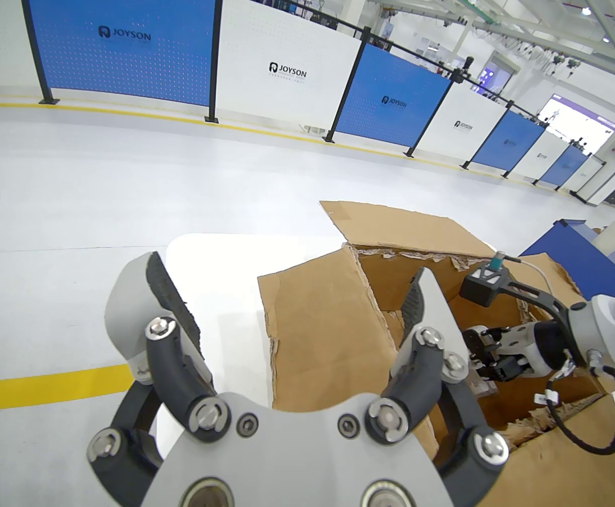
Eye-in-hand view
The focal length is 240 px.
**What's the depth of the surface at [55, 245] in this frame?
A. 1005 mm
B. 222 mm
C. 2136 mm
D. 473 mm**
A. 1005 mm

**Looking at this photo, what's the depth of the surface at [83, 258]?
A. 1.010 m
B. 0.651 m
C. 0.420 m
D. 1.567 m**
A. 1.010 m

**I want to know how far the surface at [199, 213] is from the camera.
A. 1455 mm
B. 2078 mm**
A. 1455 mm

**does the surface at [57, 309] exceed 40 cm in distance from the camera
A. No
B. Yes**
B. Yes

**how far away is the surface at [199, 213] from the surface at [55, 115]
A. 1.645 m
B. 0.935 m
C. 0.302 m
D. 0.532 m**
A. 1.645 m

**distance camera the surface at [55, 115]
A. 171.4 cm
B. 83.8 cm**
A. 171.4 cm

